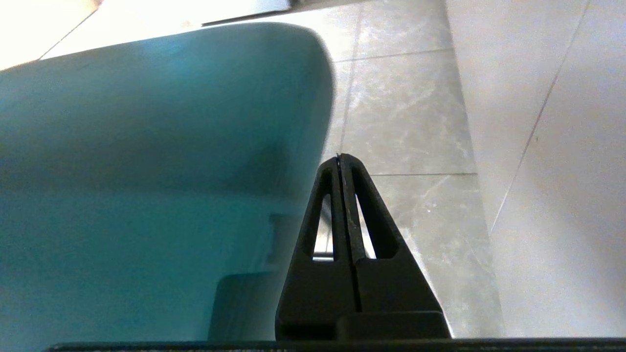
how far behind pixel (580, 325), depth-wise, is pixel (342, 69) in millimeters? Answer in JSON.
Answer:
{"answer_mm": 956}
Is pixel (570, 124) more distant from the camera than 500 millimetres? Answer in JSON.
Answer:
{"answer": false}
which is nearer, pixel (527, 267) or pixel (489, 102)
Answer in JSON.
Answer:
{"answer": "pixel (527, 267)"}
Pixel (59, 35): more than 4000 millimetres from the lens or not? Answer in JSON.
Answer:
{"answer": false}
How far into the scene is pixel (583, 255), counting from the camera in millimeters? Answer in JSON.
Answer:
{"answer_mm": 280}
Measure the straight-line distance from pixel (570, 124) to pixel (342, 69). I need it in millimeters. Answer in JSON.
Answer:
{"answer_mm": 1021}
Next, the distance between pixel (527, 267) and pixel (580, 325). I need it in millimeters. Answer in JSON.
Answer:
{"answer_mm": 143}
